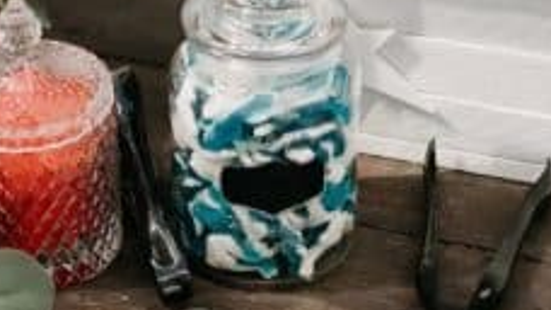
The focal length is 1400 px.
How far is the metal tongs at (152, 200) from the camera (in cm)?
103.0
